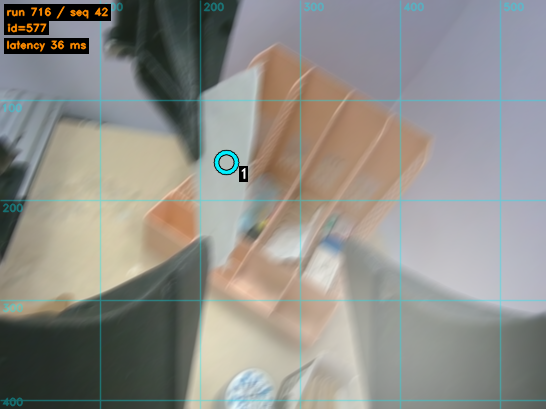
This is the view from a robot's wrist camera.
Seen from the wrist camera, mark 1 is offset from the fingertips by 1 inch left.
